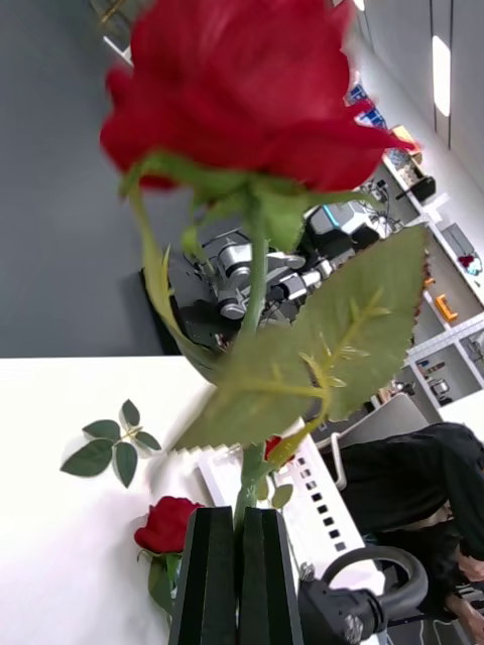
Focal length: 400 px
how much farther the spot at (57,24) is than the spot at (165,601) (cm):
294
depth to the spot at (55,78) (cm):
280
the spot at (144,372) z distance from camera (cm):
67
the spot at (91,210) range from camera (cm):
228
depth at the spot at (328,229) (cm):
193
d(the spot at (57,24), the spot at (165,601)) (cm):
439
